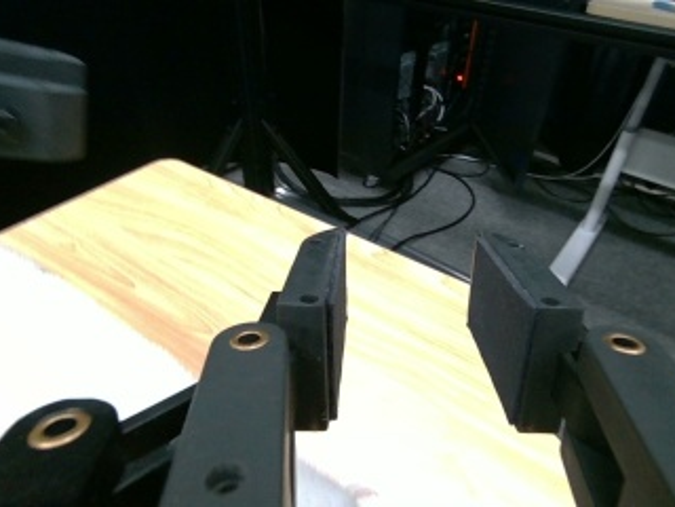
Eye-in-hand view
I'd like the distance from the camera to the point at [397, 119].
1.54 m
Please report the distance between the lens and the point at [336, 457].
0.30 m
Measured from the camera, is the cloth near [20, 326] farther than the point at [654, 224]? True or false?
false
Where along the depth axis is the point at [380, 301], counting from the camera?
0.41 m
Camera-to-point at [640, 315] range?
1.20 m
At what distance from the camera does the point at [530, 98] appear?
1.37 m
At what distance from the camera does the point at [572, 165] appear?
1.75 m
